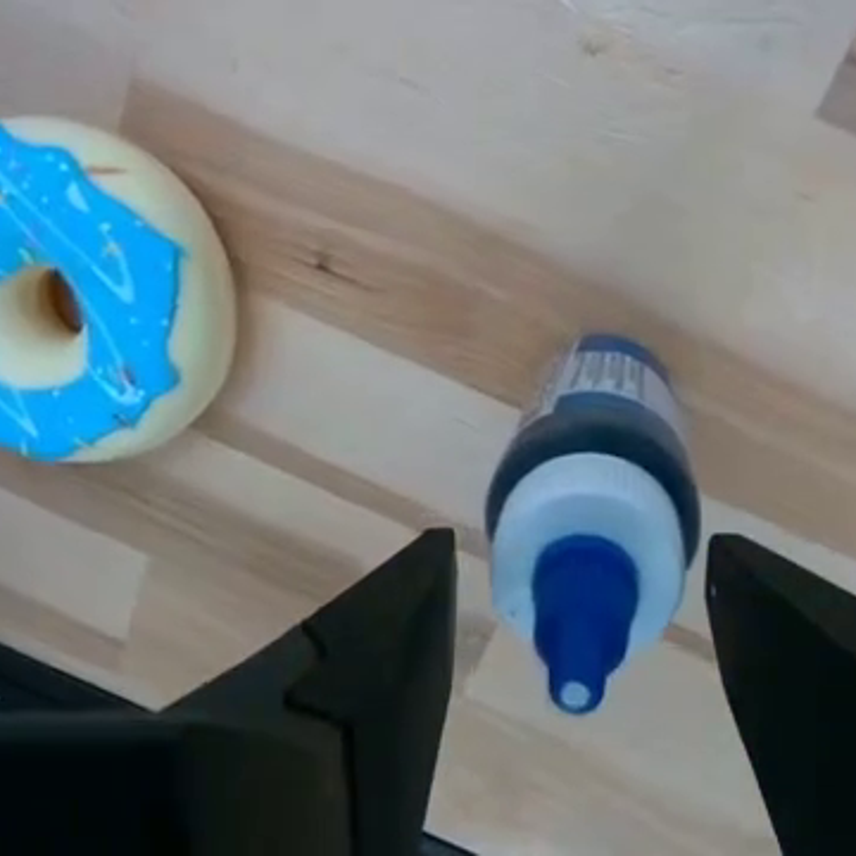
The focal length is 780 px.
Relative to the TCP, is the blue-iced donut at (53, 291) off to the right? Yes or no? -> no
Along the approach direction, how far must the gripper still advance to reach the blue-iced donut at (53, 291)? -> The blue-iced donut at (53, 291) is 9.4 centimeters ahead.
